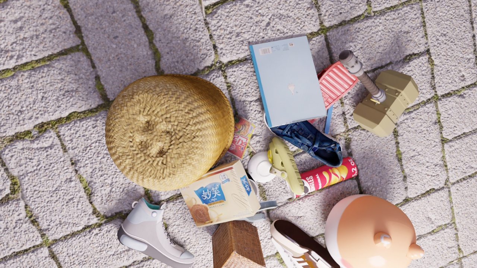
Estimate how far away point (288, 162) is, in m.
1.009
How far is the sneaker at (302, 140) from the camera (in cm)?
102.3
